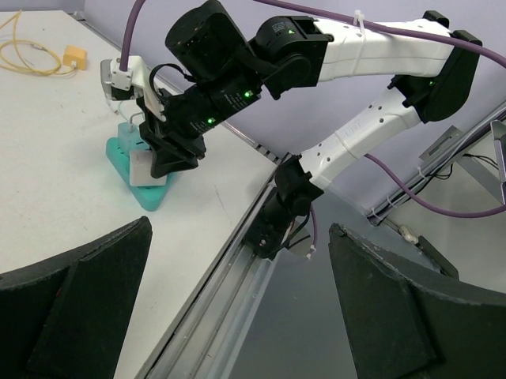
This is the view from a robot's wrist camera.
the teal power strip side relative to gripper (left/right) = left
jaw tips to the teal power strip forward along the gripper's pointing direction (millimeters) = 228
